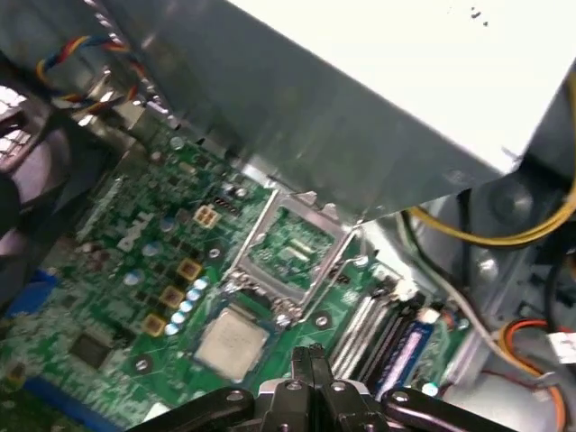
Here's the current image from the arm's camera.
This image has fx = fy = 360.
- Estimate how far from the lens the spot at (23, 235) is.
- From the lens, the spot at (23, 235) is about 15.0 cm away.
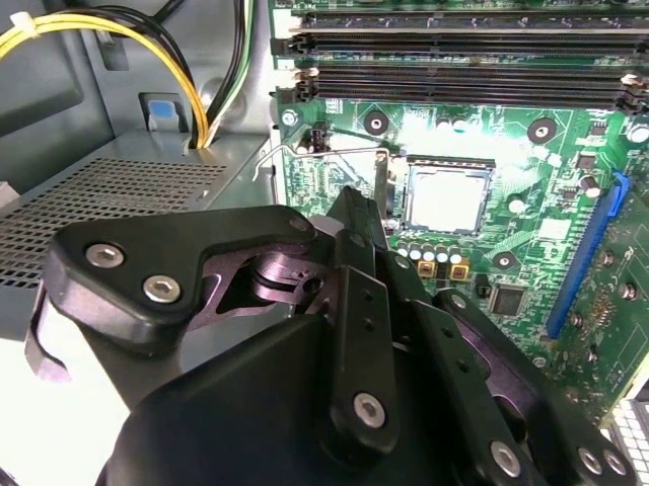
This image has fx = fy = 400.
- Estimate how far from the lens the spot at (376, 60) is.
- From the lens, the spot at (376, 60) is about 17.7 cm away.
